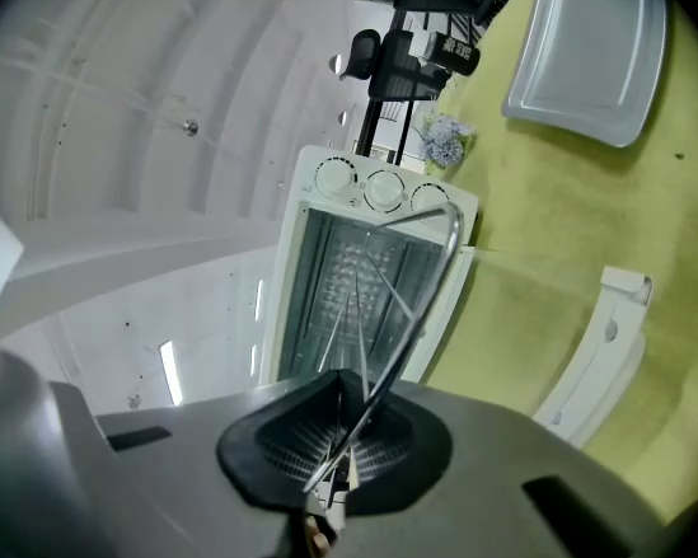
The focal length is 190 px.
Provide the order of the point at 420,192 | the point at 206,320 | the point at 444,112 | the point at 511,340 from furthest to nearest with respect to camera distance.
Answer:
1. the point at 206,320
2. the point at 444,112
3. the point at 420,192
4. the point at 511,340

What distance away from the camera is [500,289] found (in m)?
0.197

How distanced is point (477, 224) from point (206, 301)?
4734 mm

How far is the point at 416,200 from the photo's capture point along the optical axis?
0.760 ft

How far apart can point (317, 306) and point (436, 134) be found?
1.636ft

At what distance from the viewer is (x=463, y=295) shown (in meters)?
0.265

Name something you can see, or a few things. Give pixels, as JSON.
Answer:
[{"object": "wire rack", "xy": [421, 296]}]

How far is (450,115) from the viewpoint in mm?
397

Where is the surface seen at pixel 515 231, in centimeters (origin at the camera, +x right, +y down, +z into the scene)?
(19.8, -5.5, 18.7)

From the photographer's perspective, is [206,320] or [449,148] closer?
[449,148]

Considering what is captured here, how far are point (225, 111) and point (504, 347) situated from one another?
439.2cm

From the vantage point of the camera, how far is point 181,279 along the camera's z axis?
277.7cm

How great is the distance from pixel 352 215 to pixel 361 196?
27 millimetres

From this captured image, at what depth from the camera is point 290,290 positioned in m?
0.272

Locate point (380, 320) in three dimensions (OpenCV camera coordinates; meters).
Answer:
(0.089, 0.117, 0.530)

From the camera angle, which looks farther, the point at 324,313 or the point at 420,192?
the point at 324,313

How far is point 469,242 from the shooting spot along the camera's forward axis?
280 mm

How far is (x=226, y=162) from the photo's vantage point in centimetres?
293.5
